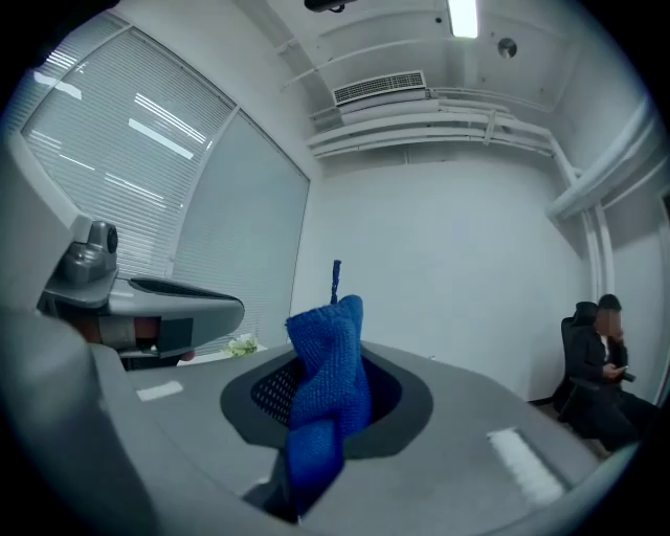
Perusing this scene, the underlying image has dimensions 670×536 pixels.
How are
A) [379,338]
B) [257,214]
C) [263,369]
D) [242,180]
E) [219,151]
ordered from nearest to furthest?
[263,369]
[219,151]
[242,180]
[257,214]
[379,338]

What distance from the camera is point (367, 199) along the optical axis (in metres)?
1.59

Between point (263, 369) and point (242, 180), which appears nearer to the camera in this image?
point (263, 369)

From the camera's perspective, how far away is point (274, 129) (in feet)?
3.51

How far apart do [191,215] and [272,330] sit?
1.10 metres

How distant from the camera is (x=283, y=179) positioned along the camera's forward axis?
127.7cm

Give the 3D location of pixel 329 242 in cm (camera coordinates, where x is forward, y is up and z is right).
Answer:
(161.5, 23.4, -4.3)

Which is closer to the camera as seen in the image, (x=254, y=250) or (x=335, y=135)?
(x=254, y=250)

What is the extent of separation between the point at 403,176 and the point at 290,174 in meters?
1.17

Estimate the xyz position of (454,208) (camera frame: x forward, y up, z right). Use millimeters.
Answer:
(1263, 542, 1168)

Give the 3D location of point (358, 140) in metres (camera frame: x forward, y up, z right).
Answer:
(1.436, 1.333, 0.269)

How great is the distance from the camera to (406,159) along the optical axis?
5.013ft

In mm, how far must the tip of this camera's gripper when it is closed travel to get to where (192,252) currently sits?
992

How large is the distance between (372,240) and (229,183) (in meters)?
1.26

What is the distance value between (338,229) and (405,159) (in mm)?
1162

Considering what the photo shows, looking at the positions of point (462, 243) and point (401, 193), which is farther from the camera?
point (401, 193)

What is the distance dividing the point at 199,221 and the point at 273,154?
2.731ft

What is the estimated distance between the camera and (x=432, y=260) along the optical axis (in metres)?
1.28

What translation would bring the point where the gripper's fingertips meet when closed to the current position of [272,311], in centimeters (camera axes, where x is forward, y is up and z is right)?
(121.1, -35.5, -52.7)

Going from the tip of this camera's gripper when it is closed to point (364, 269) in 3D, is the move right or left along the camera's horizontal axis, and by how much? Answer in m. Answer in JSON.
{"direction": "right", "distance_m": 0.300}

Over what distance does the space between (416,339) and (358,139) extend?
2.06 meters

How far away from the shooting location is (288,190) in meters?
1.36

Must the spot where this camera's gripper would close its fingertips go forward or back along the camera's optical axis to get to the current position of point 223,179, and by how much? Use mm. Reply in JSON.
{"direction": "forward", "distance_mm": 704}

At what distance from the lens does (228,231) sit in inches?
35.63

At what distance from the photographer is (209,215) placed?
77.8cm

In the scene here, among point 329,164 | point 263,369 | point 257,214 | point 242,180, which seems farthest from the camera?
point 329,164

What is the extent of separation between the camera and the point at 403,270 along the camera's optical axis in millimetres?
1351
